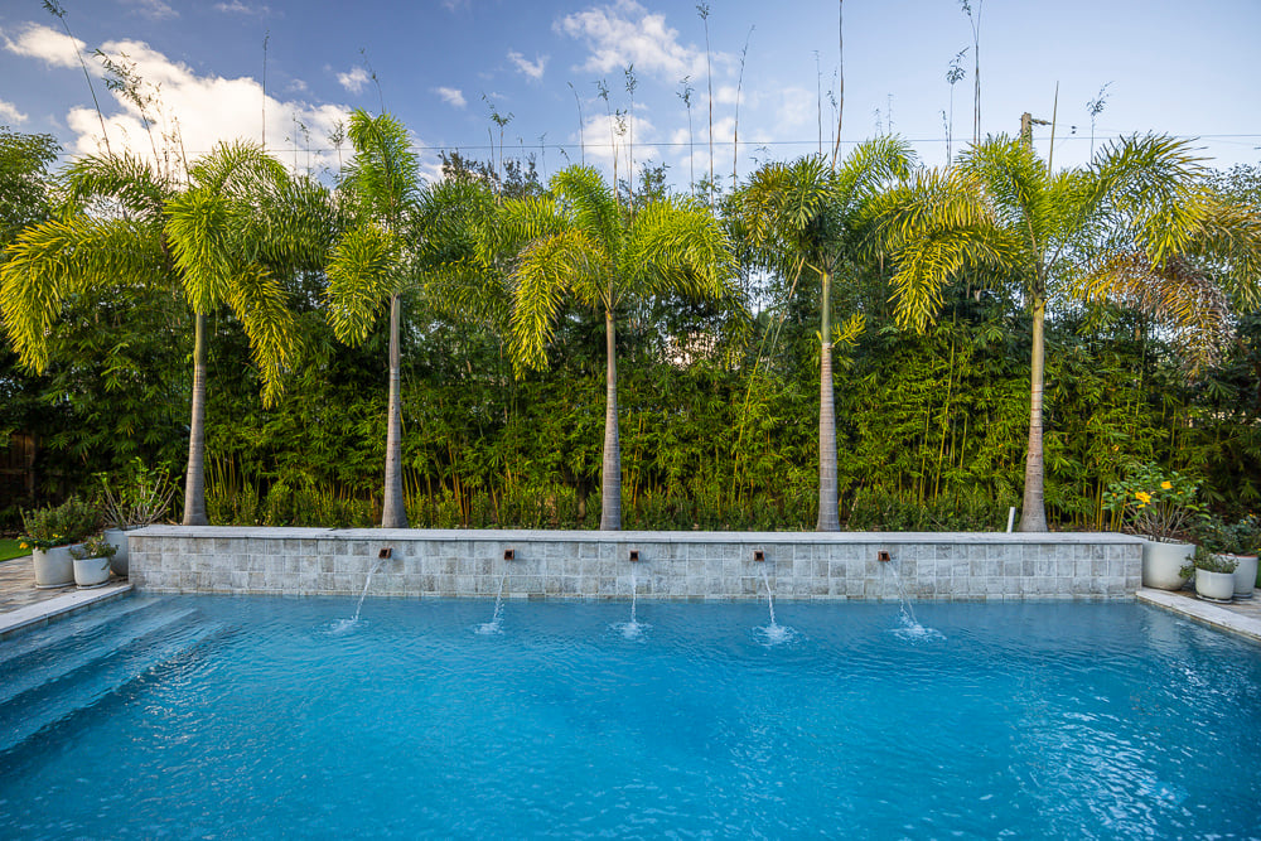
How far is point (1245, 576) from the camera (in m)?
4.738
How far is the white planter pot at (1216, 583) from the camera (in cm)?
466.4
